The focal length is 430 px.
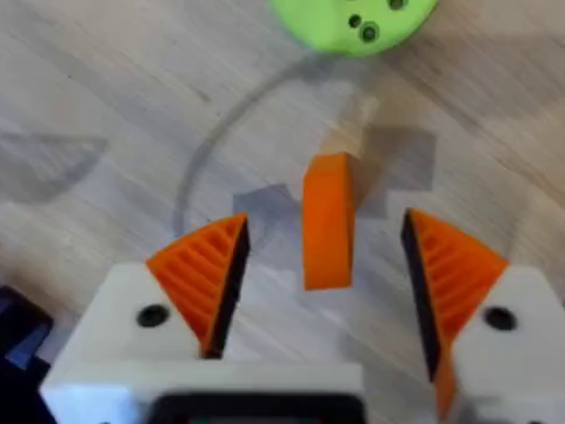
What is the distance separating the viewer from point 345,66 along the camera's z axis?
0.758 ft

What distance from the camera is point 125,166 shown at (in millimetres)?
273

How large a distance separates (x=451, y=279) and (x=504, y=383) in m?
0.050

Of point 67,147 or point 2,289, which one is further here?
point 2,289

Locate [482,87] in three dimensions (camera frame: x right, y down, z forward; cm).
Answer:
(10.7, -6.7, 22.3)

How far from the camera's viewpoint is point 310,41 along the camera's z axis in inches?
8.36

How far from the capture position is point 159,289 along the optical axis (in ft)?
0.536

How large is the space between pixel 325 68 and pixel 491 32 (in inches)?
3.44

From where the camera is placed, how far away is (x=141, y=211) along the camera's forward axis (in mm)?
281

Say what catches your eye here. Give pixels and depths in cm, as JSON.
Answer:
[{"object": "small orange ribbed wedge", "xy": [327, 220], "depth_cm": 17.3}]

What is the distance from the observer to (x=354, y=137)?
243 mm

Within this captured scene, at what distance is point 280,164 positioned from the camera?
0.256m

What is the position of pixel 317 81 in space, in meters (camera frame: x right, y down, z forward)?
(0.019, -0.072, 0.237)

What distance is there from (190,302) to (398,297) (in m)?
0.153

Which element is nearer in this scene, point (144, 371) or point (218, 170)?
point (144, 371)

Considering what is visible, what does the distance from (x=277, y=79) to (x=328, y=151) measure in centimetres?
5.0

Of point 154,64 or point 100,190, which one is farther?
point 100,190

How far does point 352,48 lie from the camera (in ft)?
0.686
